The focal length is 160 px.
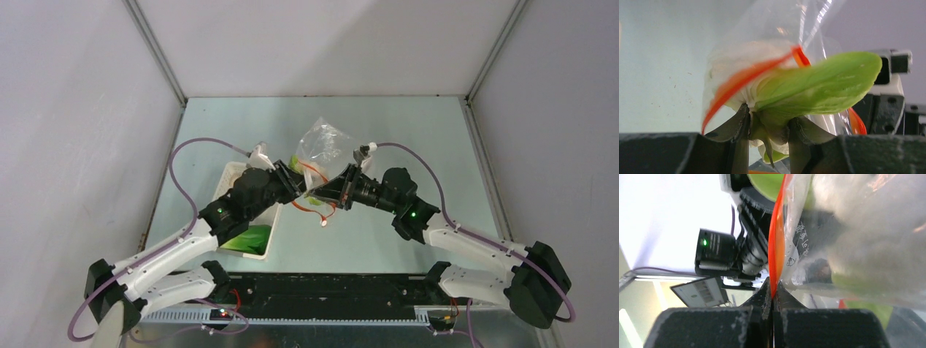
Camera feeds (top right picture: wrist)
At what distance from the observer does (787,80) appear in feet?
0.31

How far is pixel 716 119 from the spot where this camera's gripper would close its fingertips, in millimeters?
220

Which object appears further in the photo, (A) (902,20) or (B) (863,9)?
(B) (863,9)

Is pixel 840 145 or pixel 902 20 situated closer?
pixel 840 145

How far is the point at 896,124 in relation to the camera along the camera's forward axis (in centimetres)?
15.2

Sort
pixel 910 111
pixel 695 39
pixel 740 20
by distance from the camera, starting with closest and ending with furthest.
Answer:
pixel 910 111, pixel 695 39, pixel 740 20

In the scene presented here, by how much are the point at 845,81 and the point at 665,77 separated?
11.67 inches

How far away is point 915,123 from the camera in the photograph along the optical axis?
165 millimetres

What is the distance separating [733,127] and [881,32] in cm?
74.1

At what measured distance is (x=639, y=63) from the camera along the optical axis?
24.5cm

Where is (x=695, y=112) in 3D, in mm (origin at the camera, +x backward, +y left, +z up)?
(-307, 154, -50)

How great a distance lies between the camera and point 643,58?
0.819 feet

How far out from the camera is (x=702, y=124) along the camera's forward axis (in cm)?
30.5

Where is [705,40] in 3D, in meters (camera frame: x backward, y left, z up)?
(-0.338, 0.149, 0.100)

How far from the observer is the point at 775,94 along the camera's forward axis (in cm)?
9.7

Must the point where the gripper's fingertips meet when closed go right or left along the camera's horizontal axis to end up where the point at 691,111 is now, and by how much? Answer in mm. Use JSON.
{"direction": "left", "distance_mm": 158}

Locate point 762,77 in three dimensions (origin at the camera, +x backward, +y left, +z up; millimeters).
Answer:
(-110, 8, 7)

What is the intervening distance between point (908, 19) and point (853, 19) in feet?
0.61

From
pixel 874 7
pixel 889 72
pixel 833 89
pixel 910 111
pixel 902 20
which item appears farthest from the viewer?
pixel 874 7

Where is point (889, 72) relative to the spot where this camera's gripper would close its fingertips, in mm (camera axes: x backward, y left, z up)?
(-37, -142, 37)

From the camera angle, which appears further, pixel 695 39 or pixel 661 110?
pixel 695 39

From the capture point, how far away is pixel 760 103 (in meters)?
0.10

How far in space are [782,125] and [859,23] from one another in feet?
2.42

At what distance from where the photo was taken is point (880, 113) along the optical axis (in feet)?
0.54

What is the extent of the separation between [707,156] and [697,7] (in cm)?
38.2

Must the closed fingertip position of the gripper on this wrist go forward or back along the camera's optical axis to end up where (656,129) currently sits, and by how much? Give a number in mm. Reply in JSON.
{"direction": "forward", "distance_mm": 105}

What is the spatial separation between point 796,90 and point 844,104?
2.8 centimetres
